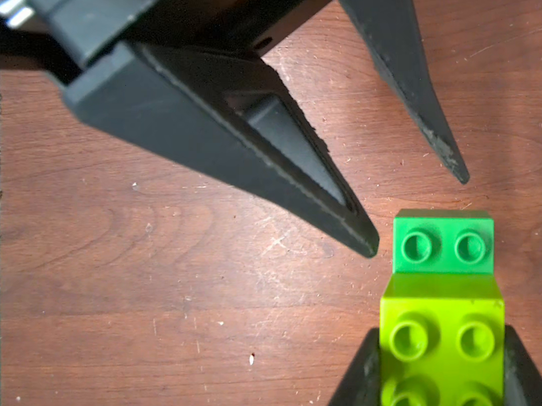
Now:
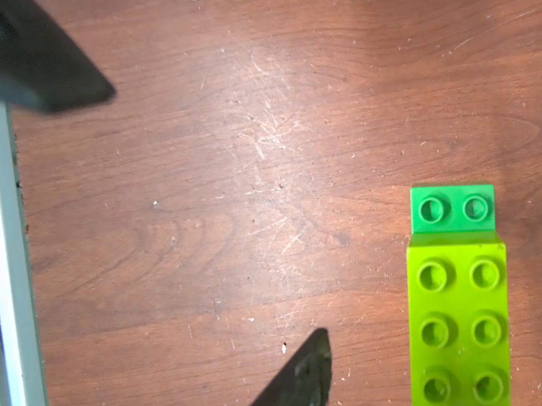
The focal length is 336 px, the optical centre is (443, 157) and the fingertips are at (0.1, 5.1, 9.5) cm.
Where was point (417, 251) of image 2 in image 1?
[394, 303]
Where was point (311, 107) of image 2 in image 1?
[310, 101]
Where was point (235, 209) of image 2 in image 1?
[217, 201]
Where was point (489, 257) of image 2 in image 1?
[483, 317]
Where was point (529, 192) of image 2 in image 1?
[537, 223]
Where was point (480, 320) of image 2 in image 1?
[468, 397]
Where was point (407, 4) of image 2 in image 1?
[423, 2]
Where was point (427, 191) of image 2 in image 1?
[414, 223]
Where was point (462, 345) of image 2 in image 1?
out of view
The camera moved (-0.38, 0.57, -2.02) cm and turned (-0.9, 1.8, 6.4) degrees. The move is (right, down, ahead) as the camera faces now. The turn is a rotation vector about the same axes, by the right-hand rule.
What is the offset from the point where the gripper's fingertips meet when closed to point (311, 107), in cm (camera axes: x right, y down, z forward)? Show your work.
In image 1: (310, 101)
Lens distortion: small
Without the rotation = (310, 101) rotated by (0.9, -1.8, -6.4) degrees = (291, 111)
Disparity in x = 291 - 311 = -20 px
Pixels from centre = 291 - 443 = -152 px
Depth = (focal length * move right - pixels from centre * move ahead) / disparity = (336 * (-0.38) - (-152) * (-2.02)) / (-20) = (-127.68 - 307.04) / (-20) = -434.72 / (-20) = 21.7 cm
Right of the camera: about -8.5 cm
Down from the camera: about -3.0 cm
From the fingertips = (right, down, depth) - fingertips = (-8.5, -3.0, 21.7) - (0.1, 5.1, 9.5) = (-8.6, -8.1, 12.2) cm
Between the fingers? no
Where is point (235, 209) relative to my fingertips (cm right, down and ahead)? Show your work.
In image 1: (217, 201)
Lens distortion: small
Without the rotation = (217, 201) rotated by (0.9, -1.8, -6.4) degrees = (208, 223)
Disparity in x = 208 - 235 = -27 px
Pixels from centre = 208 - 443 = -235 px
Depth = (focal length * move right - pixels from centre * move ahead) / disparity = (336 * (-0.38) - (-235) * (-2.02)) / (-27) = (-127.68 - 474.7) / (-27) = -602.38 / (-27) = 22.3 cm
Right of the camera: about -13.8 cm
Down from the camera: about 3.2 cm
From the fingertips = (right, down, depth) - fingertips = (-13.8, 3.2, 22.3) - (0.1, 5.1, 9.5) = (-13.9, -1.9, 12.8) cm
Between the fingers? no
